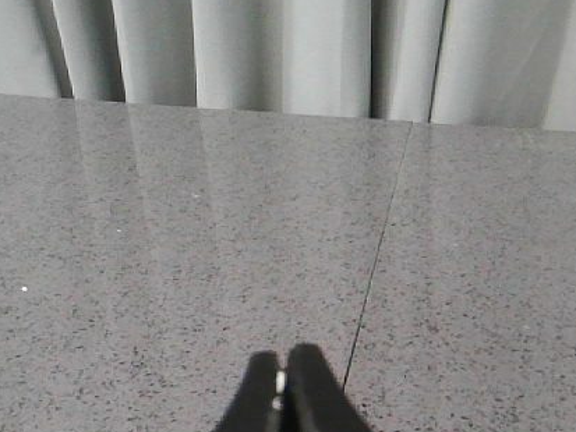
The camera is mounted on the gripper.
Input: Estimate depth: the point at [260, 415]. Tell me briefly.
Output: Maybe 0.089 meters.
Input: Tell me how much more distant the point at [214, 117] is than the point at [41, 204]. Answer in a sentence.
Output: That's about 0.160 meters.
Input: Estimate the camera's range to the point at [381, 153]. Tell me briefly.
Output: Approximately 0.618 meters.
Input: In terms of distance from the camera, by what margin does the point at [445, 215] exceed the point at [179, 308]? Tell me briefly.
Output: Close to 0.098 meters.
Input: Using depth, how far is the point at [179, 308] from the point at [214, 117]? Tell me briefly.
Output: 0.328 meters or so.
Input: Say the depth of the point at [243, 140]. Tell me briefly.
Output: Maybe 0.655 meters.
